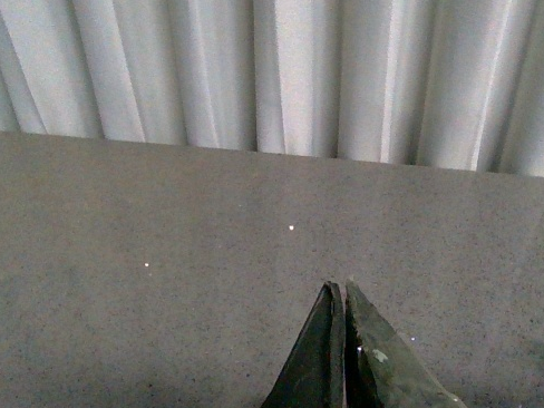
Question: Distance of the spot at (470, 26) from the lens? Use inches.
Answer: The spot at (470, 26) is at a depth of 21.9 in.

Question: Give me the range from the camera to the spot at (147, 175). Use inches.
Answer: The camera sees the spot at (147, 175) at a depth of 27.2 in.

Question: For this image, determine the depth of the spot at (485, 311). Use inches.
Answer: Looking through the camera, the spot at (485, 311) is about 16.4 in away.

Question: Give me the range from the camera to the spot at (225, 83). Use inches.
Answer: In camera coordinates, the spot at (225, 83) has a depth of 27.3 in.

